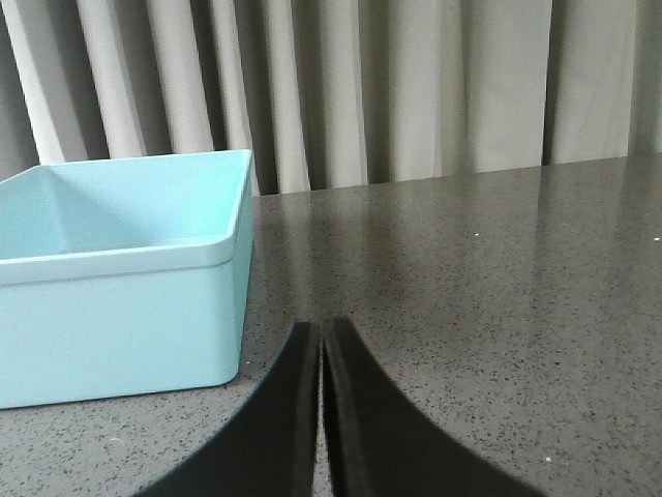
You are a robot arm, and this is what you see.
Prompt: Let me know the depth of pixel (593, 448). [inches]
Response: approx. 10.3 in

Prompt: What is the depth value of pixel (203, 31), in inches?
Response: approx. 27.9 in

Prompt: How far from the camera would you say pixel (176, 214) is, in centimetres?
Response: approx. 58.9 cm

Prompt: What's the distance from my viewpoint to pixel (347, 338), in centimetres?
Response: approx. 10.5 cm

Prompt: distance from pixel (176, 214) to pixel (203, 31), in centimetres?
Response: approx. 28.3 cm

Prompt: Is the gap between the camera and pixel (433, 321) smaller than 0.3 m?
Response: no

